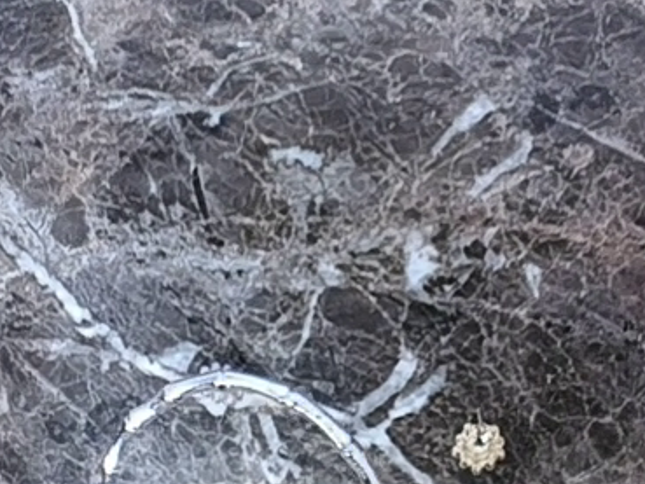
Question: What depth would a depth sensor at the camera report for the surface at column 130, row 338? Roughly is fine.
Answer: 18 cm

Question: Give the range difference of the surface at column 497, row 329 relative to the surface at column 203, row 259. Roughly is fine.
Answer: -2 cm

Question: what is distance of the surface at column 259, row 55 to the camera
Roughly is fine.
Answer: 18 cm

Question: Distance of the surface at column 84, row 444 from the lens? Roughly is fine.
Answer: 18 cm

